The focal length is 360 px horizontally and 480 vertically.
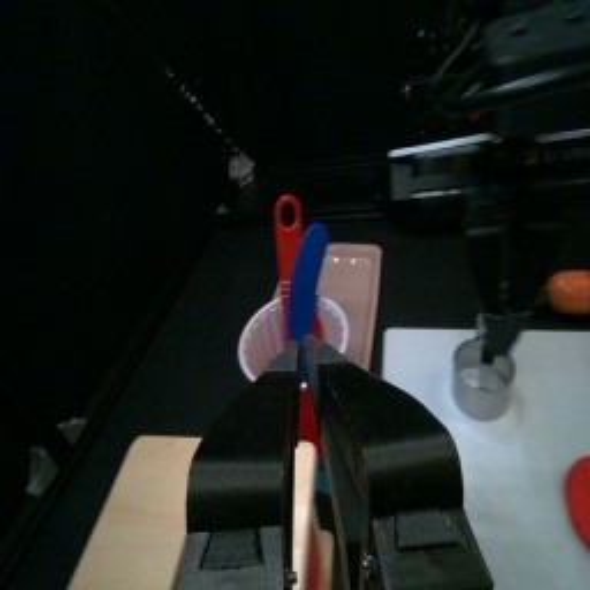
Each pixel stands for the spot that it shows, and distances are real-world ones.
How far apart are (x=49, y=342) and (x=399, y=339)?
1.313 ft

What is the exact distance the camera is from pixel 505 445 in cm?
31.6

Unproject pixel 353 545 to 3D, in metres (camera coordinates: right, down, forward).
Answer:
(0.016, 0.052, 0.099)

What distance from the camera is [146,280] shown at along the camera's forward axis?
54.3 centimetres

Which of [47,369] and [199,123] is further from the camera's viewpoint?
[199,123]

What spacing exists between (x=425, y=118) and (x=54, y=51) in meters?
0.490

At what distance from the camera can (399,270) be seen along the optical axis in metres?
0.504

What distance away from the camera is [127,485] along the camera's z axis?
0.835 ft

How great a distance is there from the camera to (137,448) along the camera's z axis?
27.3cm

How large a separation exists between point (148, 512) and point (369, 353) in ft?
0.853

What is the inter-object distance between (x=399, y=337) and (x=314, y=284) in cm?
14.9

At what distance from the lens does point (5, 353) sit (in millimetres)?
360

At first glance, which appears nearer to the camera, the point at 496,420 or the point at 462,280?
the point at 496,420

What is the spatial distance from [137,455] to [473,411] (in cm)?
29.4

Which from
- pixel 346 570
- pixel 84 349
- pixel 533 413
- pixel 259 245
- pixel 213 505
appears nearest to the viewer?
pixel 213 505

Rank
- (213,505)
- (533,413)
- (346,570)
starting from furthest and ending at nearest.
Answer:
1. (533,413)
2. (346,570)
3. (213,505)

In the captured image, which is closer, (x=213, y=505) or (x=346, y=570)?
(x=213, y=505)

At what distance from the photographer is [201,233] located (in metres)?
0.674

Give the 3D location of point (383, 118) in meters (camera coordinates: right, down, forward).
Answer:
(0.166, -0.250, 0.674)

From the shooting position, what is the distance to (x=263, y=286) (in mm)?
552

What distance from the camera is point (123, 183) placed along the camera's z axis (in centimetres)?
50.3

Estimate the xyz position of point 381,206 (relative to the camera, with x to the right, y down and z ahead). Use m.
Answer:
(0.144, -0.112, 0.601)

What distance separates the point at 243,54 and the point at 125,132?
30.7 cm
